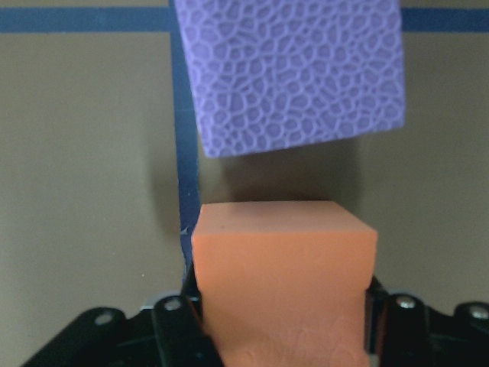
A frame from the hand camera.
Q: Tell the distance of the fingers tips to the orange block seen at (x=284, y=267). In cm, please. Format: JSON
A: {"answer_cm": 4}
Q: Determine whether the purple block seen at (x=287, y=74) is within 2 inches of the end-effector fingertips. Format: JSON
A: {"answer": false}
